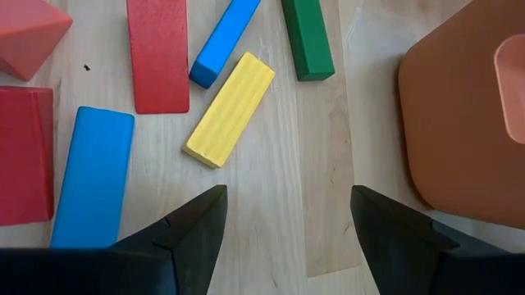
Input: Identify the one nearer the gripper fingertips: the orange block at (35, 24) or the yellow block at (212, 142).
Output: The yellow block
Input: If we only count the gripper's forward direction, how far is the red block at (156, 15) from the fingertips? Report lengths in cm.
Output: 5.6 cm
Input: Estimate the left/right move needed to align the gripper with the red block at (156, 15). Report lengths in cm.
Output: Left: 6.7 cm
